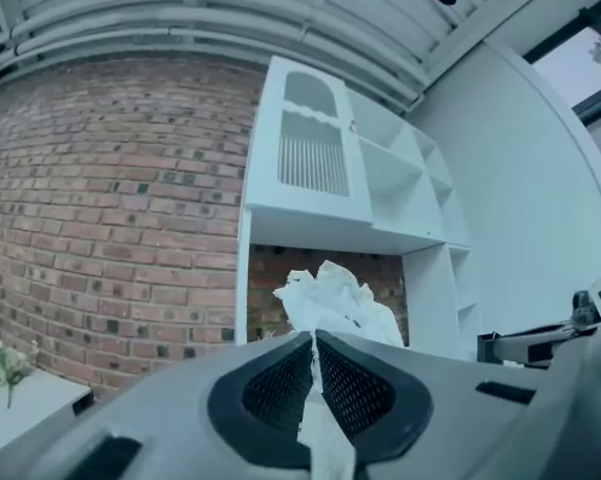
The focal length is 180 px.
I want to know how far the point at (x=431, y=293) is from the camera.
0.610 m

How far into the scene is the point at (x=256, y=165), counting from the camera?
0.350 m

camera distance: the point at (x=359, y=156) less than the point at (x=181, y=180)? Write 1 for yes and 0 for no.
1

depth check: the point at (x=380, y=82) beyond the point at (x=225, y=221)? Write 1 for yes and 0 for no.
1

